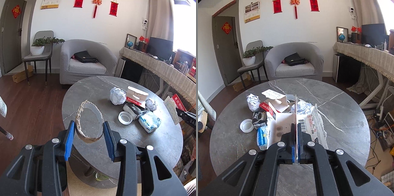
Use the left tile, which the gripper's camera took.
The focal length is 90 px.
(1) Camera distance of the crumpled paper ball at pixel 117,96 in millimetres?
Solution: Its depth is about 267mm.
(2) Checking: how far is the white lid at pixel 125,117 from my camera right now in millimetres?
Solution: 251mm, roughly.
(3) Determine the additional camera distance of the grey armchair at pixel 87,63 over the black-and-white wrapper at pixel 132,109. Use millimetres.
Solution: About 913mm.
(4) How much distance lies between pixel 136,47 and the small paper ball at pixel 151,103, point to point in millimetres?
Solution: Roughly 1739mm in a straight line.
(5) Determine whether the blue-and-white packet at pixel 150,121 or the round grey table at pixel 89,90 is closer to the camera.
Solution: The blue-and-white packet is closest.
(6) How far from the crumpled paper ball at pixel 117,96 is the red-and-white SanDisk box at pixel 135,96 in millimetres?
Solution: The distance is about 91mm.
